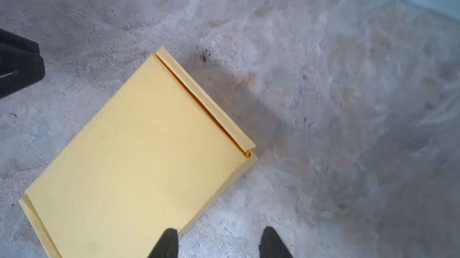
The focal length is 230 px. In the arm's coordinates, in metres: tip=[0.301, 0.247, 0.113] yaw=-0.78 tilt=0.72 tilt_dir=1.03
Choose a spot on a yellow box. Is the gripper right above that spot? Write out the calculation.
Yellow box: at (153, 159)
Going straight down, the gripper lands at: (238, 203)
Error right in the image: about -0.054 m
Error up in the image: about 0.033 m
Image right, in the arm's axes = (cos(yaw), sin(yaw)) = (cos(-0.78), sin(-0.78)) = (0.711, -0.703)
Image up, in the arm's axes = (-sin(yaw), cos(yaw)) = (0.703, 0.711)
Move = error right * image right + error up * image up = -0.054 * (0.711, -0.703) + 0.033 * (0.703, 0.711) = (-0.015, 0.061) m
Target = tip + move = (0.301, 0.247) + (-0.015, 0.061) = (0.286, 0.308) m
Length of the move = sqrt((-0.015)^2 + 0.061^2) = 0.063 m
Lined up (within 0.02 m)? 0.063 >= 0.02, so no
